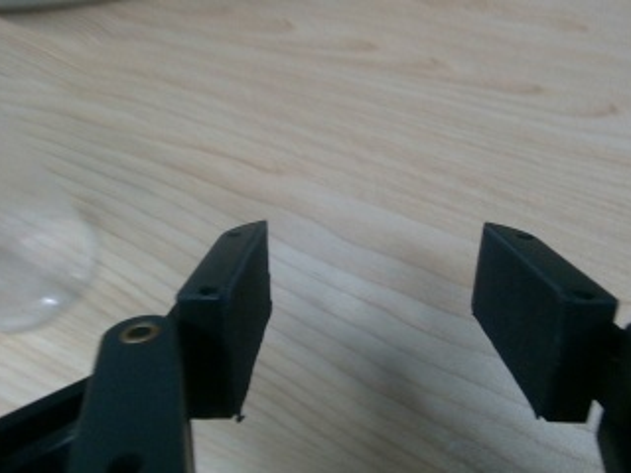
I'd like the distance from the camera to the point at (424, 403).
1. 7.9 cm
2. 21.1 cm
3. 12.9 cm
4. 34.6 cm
3
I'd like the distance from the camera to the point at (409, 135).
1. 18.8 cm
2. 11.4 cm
1
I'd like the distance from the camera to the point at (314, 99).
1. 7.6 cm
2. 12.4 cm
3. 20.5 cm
3
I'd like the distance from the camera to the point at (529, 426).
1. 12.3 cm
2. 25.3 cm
1
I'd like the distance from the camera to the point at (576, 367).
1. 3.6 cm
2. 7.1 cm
2
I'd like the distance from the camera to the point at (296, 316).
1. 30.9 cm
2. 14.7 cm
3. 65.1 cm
2
